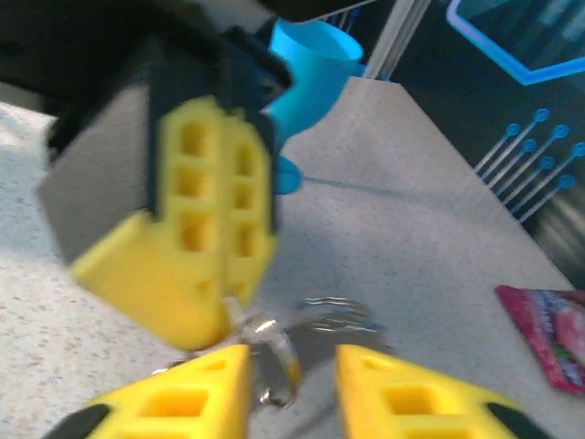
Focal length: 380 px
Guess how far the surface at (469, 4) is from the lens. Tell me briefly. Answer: Maybe 63.2 cm.
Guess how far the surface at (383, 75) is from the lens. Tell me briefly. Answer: Maybe 80.4 cm.
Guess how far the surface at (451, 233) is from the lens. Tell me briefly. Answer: Maybe 49.0 cm.
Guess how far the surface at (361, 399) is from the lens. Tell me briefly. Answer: Maybe 6.5 cm.
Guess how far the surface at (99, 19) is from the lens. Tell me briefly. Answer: Maybe 9.0 cm.
